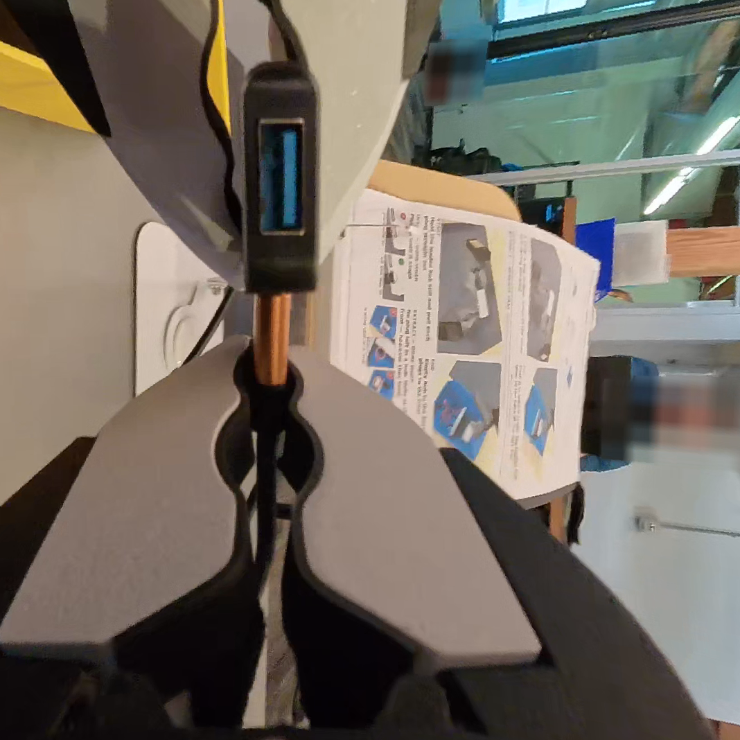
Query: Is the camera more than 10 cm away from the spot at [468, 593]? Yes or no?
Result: No.
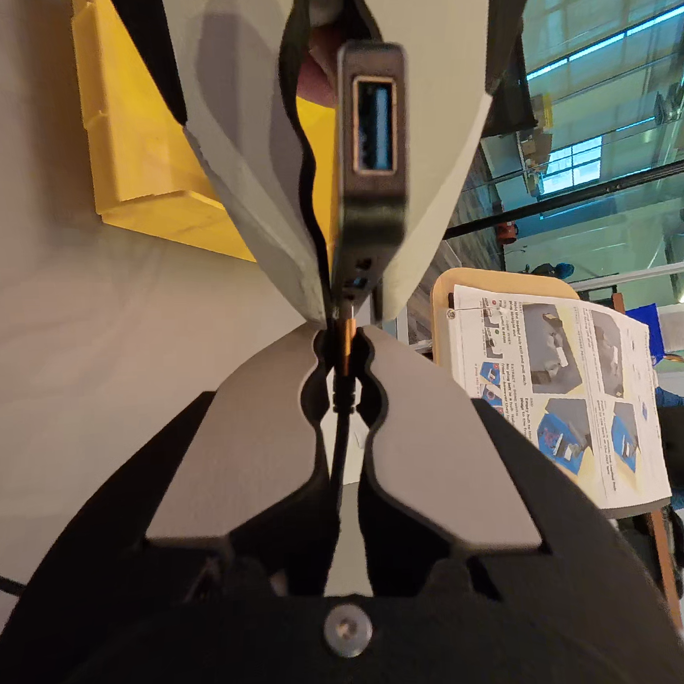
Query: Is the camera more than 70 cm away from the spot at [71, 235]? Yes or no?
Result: No.
